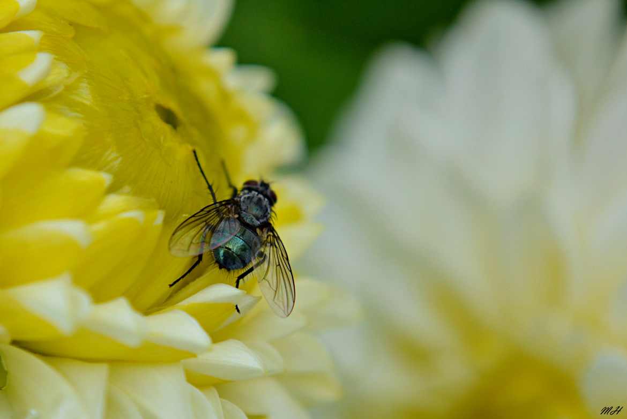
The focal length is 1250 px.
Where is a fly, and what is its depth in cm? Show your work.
Position in the image: (239, 240)
Edges: (194, 150), (295, 299)
Size in pixels = √((295 − 194)² + (299 − 150)²) = 180 px
Physical size ≈ 1.5 cm
Depth = focal length × physical size ÷ size in pixels = 1250 × 1.5 ÷ 180 = 10.4 cm
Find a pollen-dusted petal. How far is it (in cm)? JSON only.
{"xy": [213, 304], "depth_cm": 9.4}
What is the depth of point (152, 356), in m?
0.092
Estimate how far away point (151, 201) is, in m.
0.095
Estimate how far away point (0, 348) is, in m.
0.088
